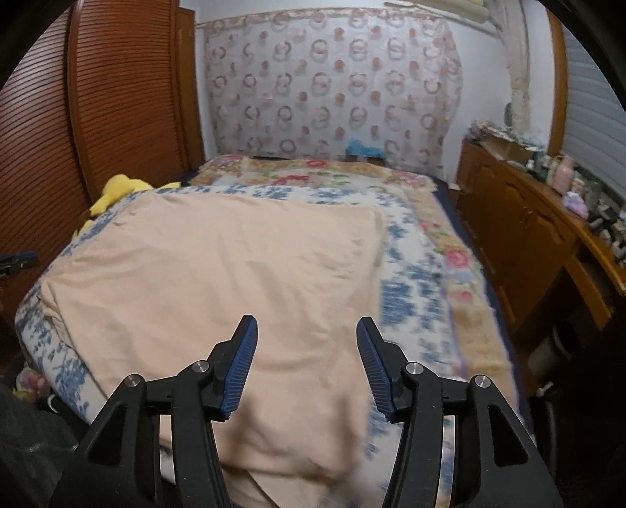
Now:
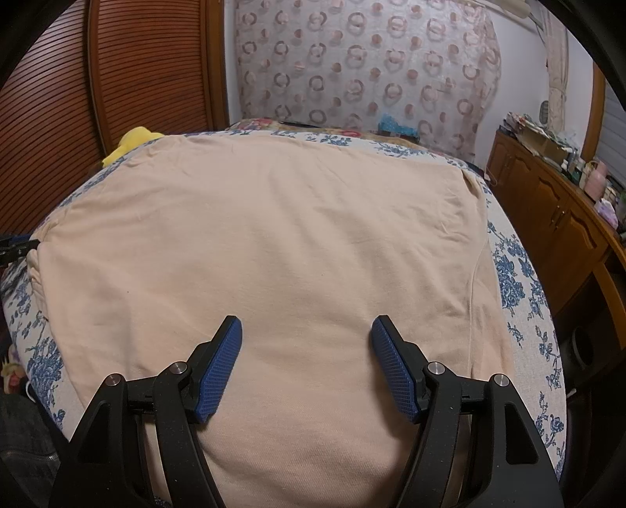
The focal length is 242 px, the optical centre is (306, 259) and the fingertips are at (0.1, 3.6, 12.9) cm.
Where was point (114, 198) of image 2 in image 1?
[109, 255]
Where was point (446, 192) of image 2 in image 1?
[354, 232]
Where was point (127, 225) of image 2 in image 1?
[122, 277]
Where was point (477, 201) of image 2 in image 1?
[375, 240]
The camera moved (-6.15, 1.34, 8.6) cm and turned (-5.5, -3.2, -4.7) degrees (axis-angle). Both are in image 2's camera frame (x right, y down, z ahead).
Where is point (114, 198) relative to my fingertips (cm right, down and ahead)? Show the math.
Same point in image 1: (109, 255)
Lens distortion: too large to triangulate
Estimated depth ≈ 21.3 cm
Right of the camera ≈ -22.8 cm
Down from the camera ≈ -7.2 cm
From the fingertips = (right, down, depth) - fingertips = (-22.8, -7.2, 21.3) - (0.1, 3.6, 12.9) = (-22.9, -10.8, 8.4) cm
Between the fingers? no
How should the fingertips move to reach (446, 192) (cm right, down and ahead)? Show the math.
Same point in image 1: (354, 232)
Lens distortion: too large to triangulate
Estimated depth ≈ 21.3 cm
Right of the camera ≈ 14.5 cm
Down from the camera ≈ -7.0 cm
From the fingertips = (right, down, depth) - fingertips = (14.5, -7.0, 21.3) - (0.1, 3.6, 12.9) = (14.4, -10.6, 8.4) cm
Between the fingers? no
